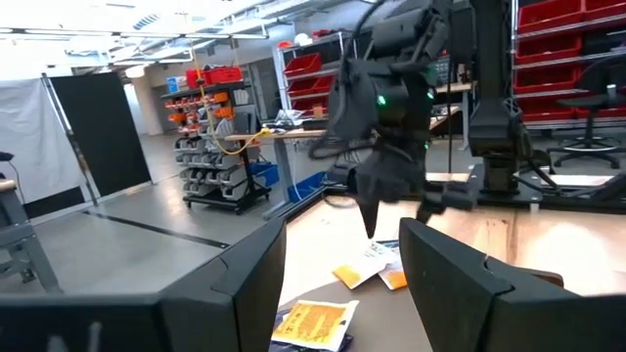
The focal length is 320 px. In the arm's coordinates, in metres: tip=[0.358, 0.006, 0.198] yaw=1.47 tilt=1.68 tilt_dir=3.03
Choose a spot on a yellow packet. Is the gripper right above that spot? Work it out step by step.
Yellow packet: pixel (315, 323)
Going straight down, the gripper lands: below the picture
Gap right in the picture ≈ -0.028 m
Gap up in the picture ≈ 0.188 m
Picture right, in the arm's axes = (cos(yaw), sin(yaw)) = (cos(1.47), sin(1.47)) = (0.101, 0.995)
Picture up, in the arm's axes = (-sin(yaw), cos(yaw)) = (-0.995, 0.101)
Move = gap right × picture right + gap up × picture up = -0.028 × (0.101, 0.995) + 0.188 × (-0.995, 0.101) = (-0.190, -0.009) m
Target = tip + move = (0.358, 0.006) + (-0.190, -0.009) = (0.168, -0.003) m
Distance to move = √((-0.190)² + (-0.009)²) = 0.190 m
Lined up (within 0.02 m)? 0.190 ≥ 0.02, so no
